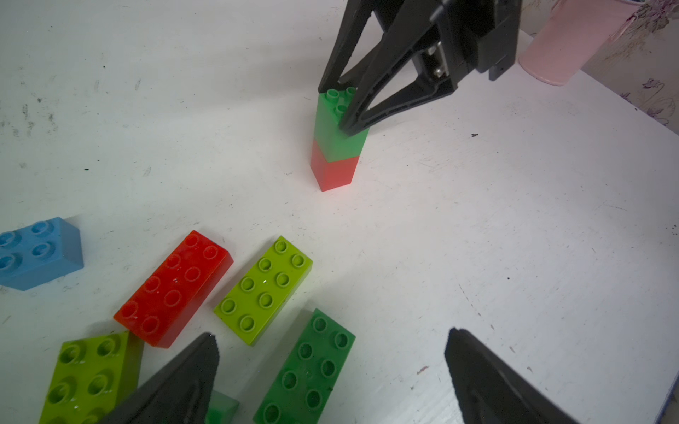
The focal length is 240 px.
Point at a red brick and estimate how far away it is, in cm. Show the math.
Location: (334, 172)
Endpoints: (310, 163), (352, 178)
Apparent span = sqrt((352 - 310)^2 + (178 - 163)^2) = 45 px
Actual span ≈ 4.2 cm
Depth = focal length * actual span / apparent span = 240 * 4.2 / 45 = 22.4 cm
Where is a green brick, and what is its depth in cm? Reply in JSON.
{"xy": [327, 121], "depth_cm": 17.7}
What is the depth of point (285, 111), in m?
0.276
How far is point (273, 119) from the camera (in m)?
0.266
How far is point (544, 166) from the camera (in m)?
0.305
